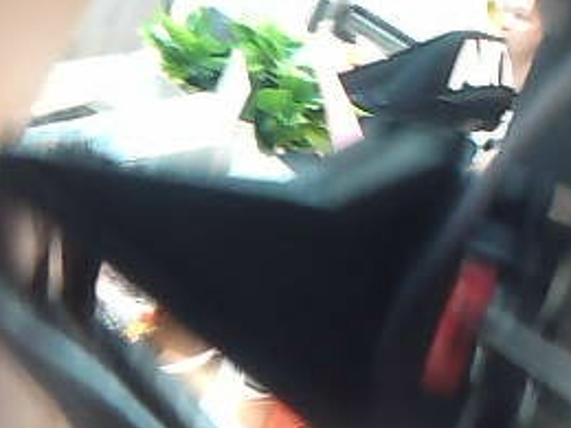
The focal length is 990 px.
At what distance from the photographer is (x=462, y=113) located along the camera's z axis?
71.40 inches

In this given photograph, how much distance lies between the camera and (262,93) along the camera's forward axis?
1278mm

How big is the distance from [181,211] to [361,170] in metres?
0.034

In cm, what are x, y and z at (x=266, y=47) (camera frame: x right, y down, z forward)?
(-2.3, -21.3, 129.8)

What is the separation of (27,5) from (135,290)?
0.931 metres

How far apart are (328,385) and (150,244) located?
0.042m

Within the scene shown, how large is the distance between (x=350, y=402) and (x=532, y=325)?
3.8cm

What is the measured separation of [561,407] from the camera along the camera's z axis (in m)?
0.156

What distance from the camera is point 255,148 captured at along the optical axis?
1.305m

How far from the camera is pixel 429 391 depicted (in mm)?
174

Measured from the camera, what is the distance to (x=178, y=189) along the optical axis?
0.622 ft

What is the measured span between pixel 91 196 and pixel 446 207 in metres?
0.064

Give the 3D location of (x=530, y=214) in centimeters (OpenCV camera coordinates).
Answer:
(4.6, 0.0, 18.5)

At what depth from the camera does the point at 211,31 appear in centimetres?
130.4

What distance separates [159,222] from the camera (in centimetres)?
19.0

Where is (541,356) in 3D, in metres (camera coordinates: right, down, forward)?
(0.043, 0.024, 0.165)

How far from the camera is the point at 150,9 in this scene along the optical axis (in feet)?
5.865
